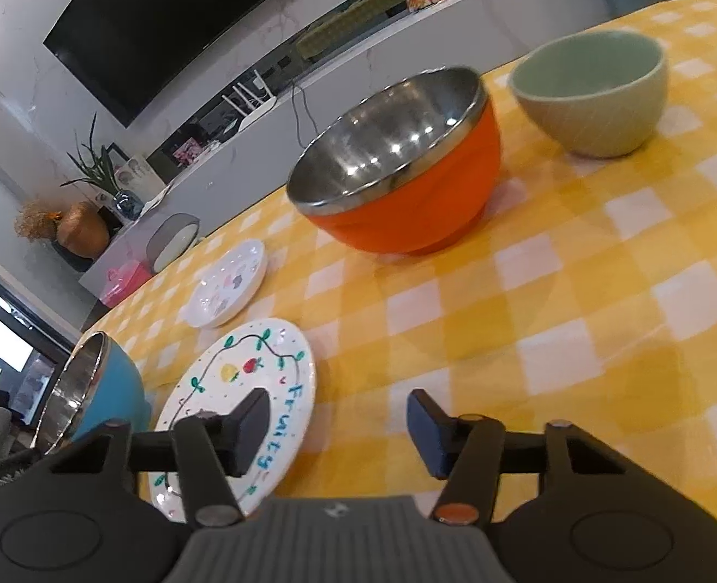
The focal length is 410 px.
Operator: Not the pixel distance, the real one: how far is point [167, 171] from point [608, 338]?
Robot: Roughly 2.098 metres
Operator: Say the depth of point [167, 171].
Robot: Roughly 1.843 metres
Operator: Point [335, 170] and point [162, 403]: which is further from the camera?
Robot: Point [162, 403]
